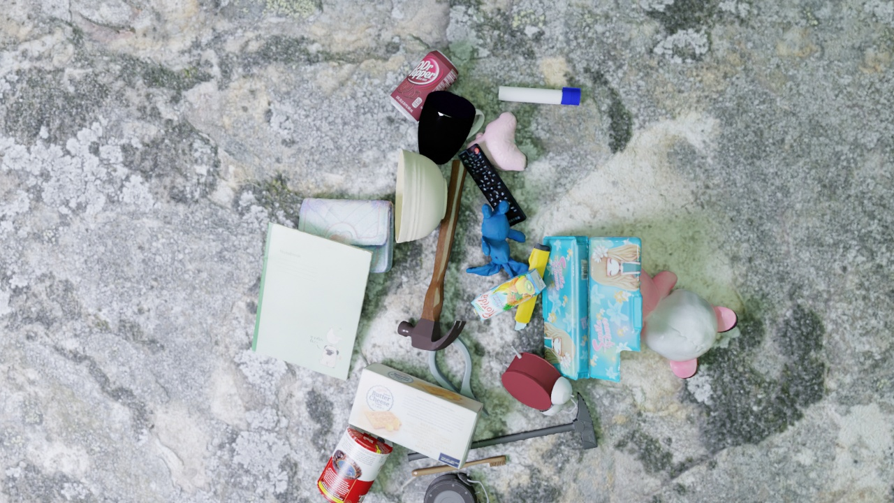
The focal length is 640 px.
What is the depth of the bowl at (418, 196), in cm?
103.6
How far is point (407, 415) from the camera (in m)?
1.044
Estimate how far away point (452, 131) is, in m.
1.012
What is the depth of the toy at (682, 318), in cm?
103.2
